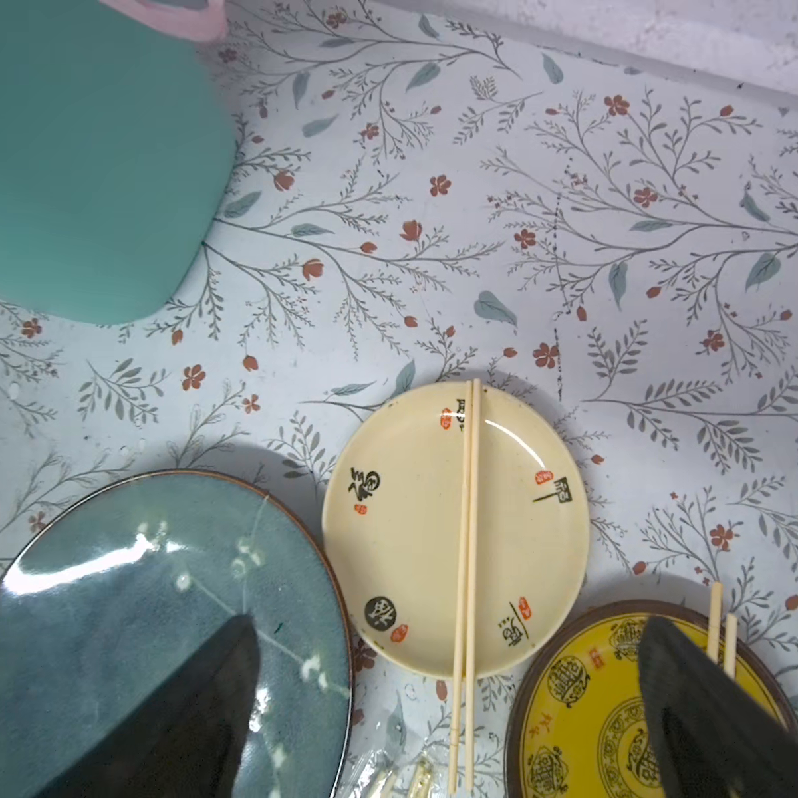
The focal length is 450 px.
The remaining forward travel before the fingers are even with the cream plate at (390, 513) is six inches.
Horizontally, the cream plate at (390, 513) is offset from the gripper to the left.
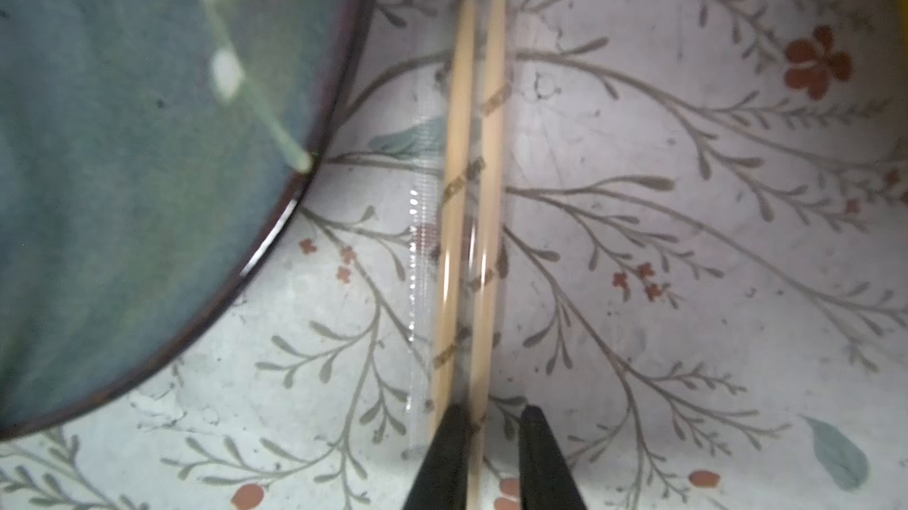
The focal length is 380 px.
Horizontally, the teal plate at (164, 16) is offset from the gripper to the left.
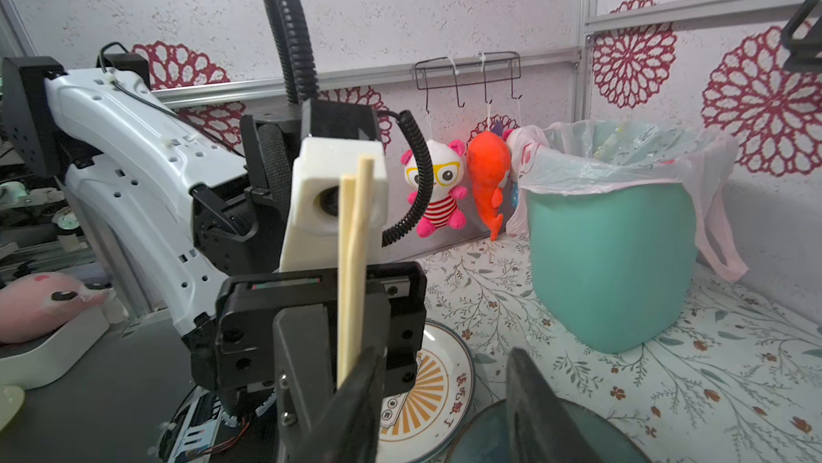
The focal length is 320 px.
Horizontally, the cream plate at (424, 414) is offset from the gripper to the left.
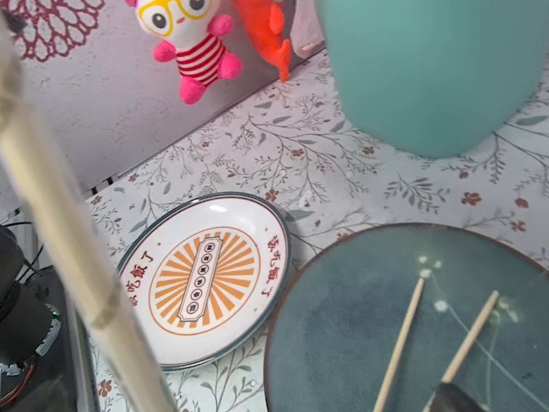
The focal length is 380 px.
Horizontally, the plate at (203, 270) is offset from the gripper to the left.
